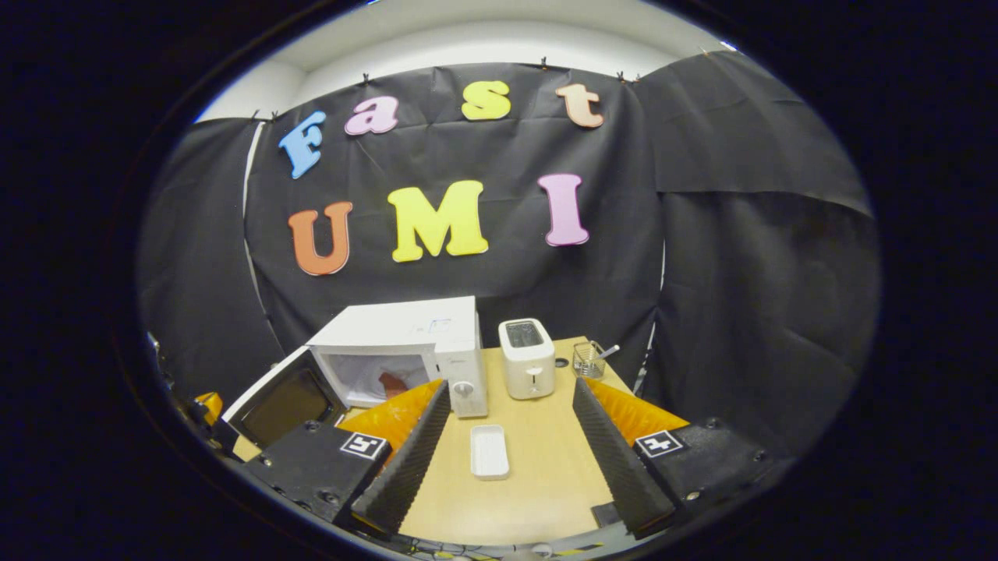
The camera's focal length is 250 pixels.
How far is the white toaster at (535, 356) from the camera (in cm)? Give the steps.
Actual size ≈ 11.9 cm
Edge pixels: (505, 361), (553, 354)
Size in pixels = √((553 - 505)² + (361 - 354)²) = 49 px
Distance = focal length × actual size / size in pixels = 250 × 11.9 / 49 = 60.7 cm
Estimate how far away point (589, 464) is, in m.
0.37
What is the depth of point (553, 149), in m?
0.82
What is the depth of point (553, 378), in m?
0.61
